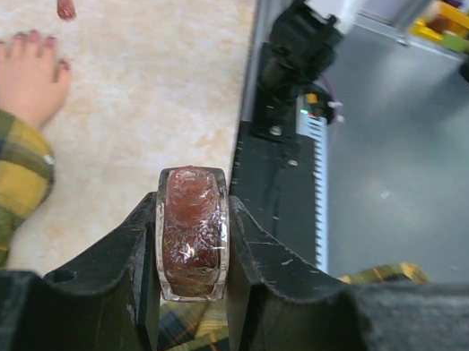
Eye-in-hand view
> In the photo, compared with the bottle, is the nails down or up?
Up.
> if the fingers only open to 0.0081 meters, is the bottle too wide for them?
Yes.
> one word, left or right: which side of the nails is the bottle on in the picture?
Right.
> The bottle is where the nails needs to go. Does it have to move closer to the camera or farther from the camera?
Closer.
